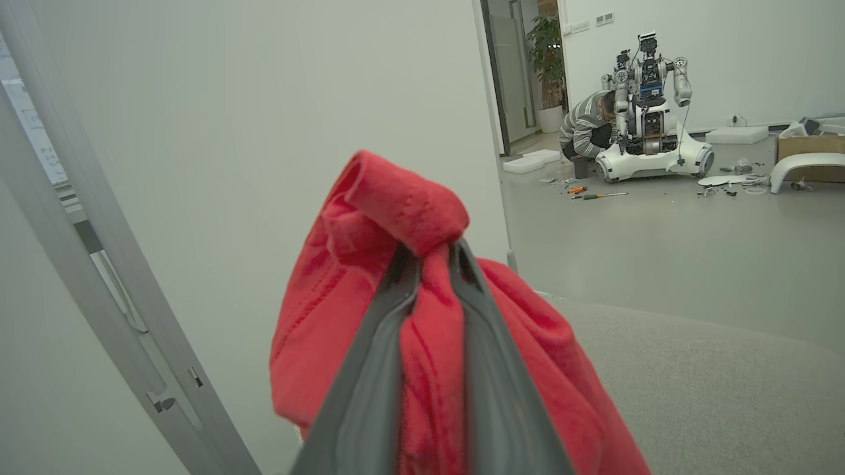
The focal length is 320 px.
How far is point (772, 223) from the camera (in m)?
1.48
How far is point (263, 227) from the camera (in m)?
0.54
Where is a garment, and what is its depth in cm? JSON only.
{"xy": [582, 119], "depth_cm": 268.9}
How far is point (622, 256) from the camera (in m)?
1.55
